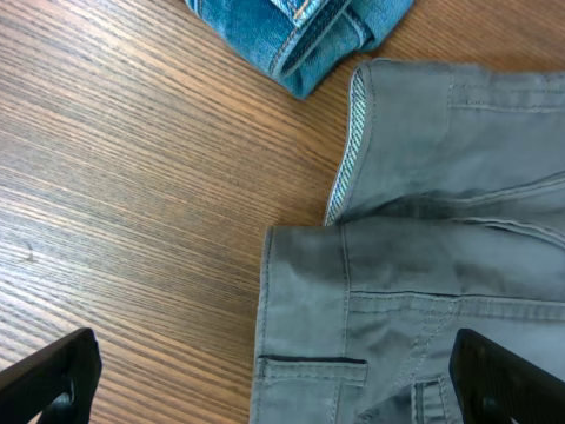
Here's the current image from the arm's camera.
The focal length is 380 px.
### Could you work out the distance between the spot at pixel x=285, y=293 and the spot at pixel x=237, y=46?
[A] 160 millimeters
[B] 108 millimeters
B

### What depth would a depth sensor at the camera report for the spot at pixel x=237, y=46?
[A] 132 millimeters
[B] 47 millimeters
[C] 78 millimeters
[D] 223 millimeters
A

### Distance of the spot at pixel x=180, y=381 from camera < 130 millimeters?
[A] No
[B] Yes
A

